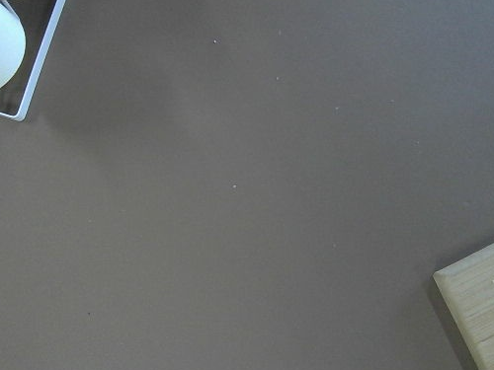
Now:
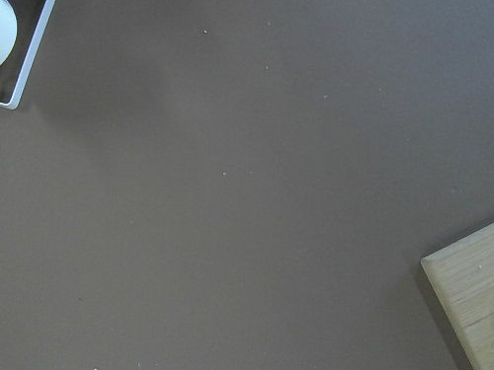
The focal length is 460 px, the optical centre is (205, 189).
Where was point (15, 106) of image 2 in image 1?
[22, 117]
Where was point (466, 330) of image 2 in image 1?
[479, 345]
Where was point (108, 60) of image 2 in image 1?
[116, 70]
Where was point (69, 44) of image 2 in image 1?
[77, 54]
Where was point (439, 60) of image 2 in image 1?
[453, 70]
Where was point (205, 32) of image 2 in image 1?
[214, 41]
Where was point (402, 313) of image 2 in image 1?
[414, 327]
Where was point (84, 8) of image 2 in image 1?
[91, 17]
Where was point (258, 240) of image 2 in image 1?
[269, 253]
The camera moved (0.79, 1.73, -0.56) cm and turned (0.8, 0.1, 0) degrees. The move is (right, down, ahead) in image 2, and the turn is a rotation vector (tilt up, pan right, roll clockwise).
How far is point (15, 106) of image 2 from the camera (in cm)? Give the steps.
Same point in image 1: (22, 117)
Lens distortion: small
With the camera's turn undone = (22, 117) rotated by (-0.8, -0.1, 0) degrees = (21, 124)
Shift in y = 124 − 106 = 18 px
Pixels from centre = 124 − 189 = -65 px
Depth = (focal length × move down − pixels from centre × move ahead) ÷ shift = (460 × 1.73 − (-65) × (-0.56)) ÷ 18 = (795.8 − 36.4) ÷ 18 = 759.4 ÷ 18 = 42.2 cm
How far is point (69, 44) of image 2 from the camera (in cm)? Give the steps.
Same point in image 1: (77, 54)
Lens distortion: small
With the camera's turn undone = (77, 54) rotated by (-0.8, -0.1, 0) degrees = (77, 61)
Shift in y = 61 − 44 = 17 px
Pixels from centre = 61 − 189 = -128 px
Depth = (focal length × move down − pixels from centre × move ahead) ÷ shift = (460 × 1.73 − (-128) × (-0.56)) ÷ 17 = (795.8 − 71.68) ÷ 17 = 724.12 ÷ 17 = 42.6 cm
